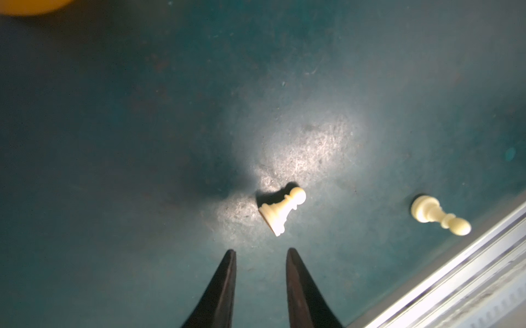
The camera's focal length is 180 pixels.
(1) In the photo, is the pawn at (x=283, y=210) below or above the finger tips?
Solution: above
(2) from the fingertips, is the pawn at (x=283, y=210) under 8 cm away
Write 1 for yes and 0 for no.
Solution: 1
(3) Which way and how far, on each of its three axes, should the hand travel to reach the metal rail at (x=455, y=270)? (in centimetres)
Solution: right by 19.2, down by 8.5, forward by 5.3
